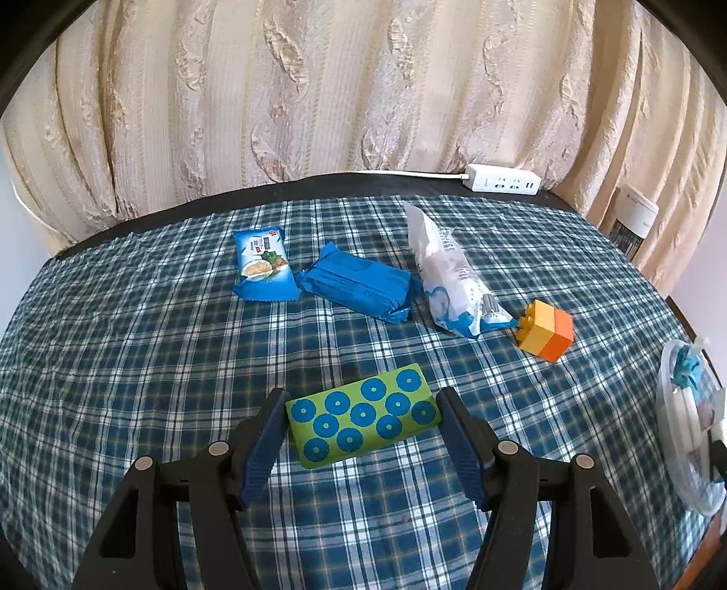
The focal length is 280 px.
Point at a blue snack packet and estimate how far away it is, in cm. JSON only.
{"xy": [364, 285], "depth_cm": 21.4}
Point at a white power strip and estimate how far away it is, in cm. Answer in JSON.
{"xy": [480, 179], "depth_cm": 41.1}
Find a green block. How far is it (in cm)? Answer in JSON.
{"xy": [362, 416], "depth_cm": 10.6}
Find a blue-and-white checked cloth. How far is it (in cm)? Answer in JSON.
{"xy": [130, 351], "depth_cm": 18.3}
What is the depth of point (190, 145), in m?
0.288
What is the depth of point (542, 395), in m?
0.176
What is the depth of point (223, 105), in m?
0.266
